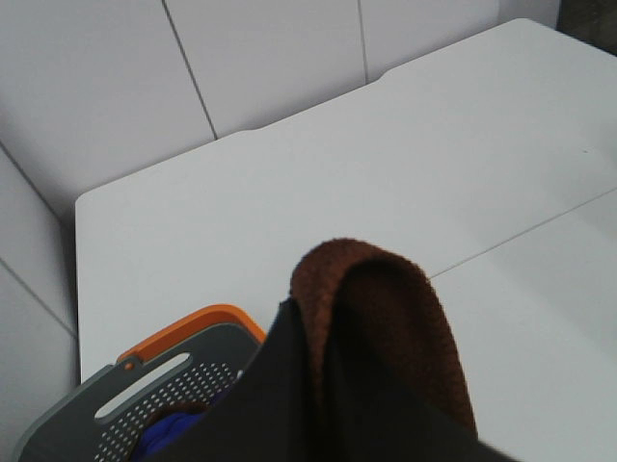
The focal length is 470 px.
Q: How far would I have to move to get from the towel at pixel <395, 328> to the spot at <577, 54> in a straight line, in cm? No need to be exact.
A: Approximately 119cm.
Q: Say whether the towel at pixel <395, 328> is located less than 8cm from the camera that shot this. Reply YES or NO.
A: NO.
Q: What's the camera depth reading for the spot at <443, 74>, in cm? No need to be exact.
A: Approximately 115cm.
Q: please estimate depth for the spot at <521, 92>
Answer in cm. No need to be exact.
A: Approximately 103cm.
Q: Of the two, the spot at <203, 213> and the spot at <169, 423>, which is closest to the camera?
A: The spot at <169, 423>.
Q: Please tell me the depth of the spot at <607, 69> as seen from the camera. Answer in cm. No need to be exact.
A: Approximately 103cm.
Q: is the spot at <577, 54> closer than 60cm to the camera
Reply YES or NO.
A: NO.
